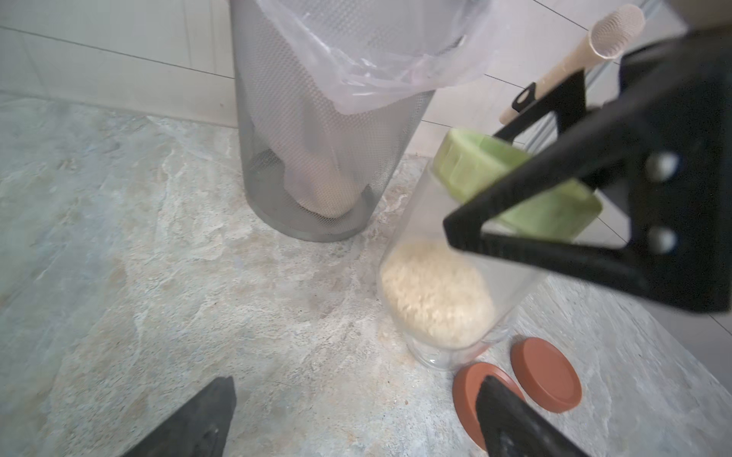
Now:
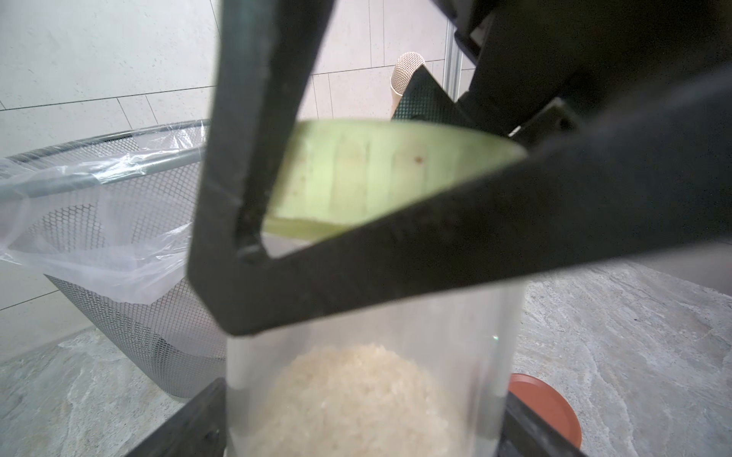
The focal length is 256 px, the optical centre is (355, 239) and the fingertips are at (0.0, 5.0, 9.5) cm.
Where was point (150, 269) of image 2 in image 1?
[364, 81]
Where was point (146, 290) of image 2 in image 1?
[349, 98]
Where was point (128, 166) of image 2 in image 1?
out of view
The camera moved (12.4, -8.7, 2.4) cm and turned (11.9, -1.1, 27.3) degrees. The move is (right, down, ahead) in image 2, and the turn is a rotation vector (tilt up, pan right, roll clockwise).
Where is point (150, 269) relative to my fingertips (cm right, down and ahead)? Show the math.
In image 1: (364, 81)
Lens distortion: small
Without the rotation = (364, 81) rotated by (-11.9, 1.1, -27.3) degrees = (313, 156)
Disparity in x = 313 - 150 = 163 px
Pixels from centre = 313 - 355 = -42 px
Depth = (focal length * move right - pixels from centre * move ahead) / disparity = (256 * 12.4 - (-42) * 2.4) / 163 = (3174.4 - (-100.8)) / 163 = 3275.2 / 163 = 20.1 cm
Right of the camera ~ -16.1 cm
Down from the camera ~ 2.2 cm
Offset = (right, down, depth) - fingertips = (-16.1, 2.2, 20.1) - (0.0, 5.0, 9.5) = (-16.1, -2.8, 10.6) cm
Between the fingers? no
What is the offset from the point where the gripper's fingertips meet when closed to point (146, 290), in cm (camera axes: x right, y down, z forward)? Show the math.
In image 1: (349, 98)
Lens distortion: small
Without the rotation = (349, 98) rotated by (-11.9, 1.1, -27.3) degrees = (307, 175)
Disparity in x = 307 - 146 = 161 px
Pixels from centre = 307 - 355 = -48 px
Depth = (focal length * move right - pixels from centre * move ahead) / disparity = (256 * 12.4 - (-48) * 2.4) / 161 = (3174.4 - (-115.2)) / 161 = 3289.6 / 161 = 20.4 cm
Right of the camera ~ -16.6 cm
Down from the camera ~ 3.7 cm
Offset = (right, down, depth) - fingertips = (-16.6, 3.7, 20.4) - (0.0, 5.0, 9.5) = (-16.6, -1.3, 10.9) cm
Between the fingers? no
